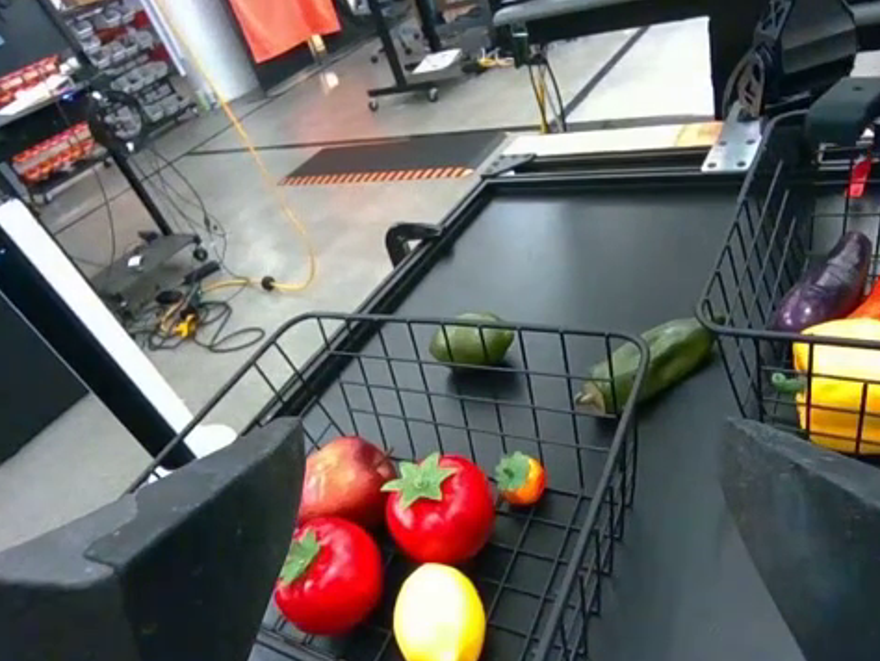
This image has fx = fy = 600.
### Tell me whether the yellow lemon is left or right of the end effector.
left

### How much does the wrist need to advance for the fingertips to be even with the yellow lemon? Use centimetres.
~16.1 cm

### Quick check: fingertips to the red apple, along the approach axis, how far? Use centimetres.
~25.6 cm

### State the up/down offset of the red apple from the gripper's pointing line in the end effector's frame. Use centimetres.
down 17.3 cm

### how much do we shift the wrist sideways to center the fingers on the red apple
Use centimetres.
left 9.1 cm

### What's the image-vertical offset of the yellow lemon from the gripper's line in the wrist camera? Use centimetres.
down 19.8 cm

